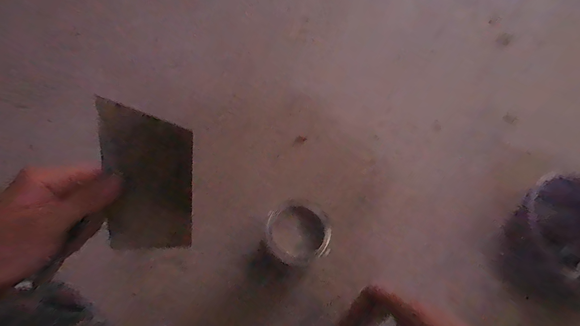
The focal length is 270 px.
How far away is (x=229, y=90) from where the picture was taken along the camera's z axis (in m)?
1.063

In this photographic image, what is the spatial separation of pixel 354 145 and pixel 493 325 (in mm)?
679

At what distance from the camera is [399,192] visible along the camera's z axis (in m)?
0.885

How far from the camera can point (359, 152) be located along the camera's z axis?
0.925 metres

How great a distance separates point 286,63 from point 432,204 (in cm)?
77.1

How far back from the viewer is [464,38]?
3.975 ft

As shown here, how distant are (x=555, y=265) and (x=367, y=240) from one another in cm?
52.0

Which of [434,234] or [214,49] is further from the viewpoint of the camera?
[214,49]

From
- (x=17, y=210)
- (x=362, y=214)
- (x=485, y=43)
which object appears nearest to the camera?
(x=17, y=210)

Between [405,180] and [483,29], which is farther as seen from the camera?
[483,29]

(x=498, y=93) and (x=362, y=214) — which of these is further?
(x=498, y=93)

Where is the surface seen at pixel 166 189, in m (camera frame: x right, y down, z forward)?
(-0.115, 0.025, 0.256)

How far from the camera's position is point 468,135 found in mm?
1019

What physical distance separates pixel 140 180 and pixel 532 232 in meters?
1.046

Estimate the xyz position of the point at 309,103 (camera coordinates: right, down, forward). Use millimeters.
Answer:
(73, -226, 1037)

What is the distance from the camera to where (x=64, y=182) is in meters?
0.223

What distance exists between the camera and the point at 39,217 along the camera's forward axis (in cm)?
21.7

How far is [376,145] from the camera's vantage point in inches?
37.25

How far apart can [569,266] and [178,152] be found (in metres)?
1.038

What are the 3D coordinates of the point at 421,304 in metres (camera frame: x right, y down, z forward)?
(0.354, 0.381, 0.739)

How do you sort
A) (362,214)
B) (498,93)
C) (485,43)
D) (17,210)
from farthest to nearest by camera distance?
(485,43)
(498,93)
(362,214)
(17,210)

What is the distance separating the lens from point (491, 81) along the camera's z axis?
104.6cm

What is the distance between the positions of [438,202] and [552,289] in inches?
14.02
